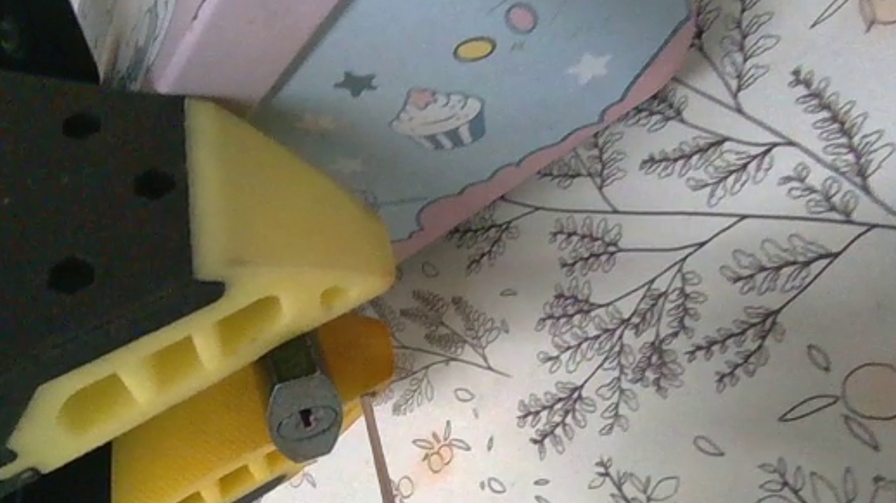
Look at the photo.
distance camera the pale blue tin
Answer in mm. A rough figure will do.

109 millimeters or so.

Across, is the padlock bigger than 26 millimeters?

nope

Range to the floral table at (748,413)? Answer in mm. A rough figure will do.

Around 116 millimeters.

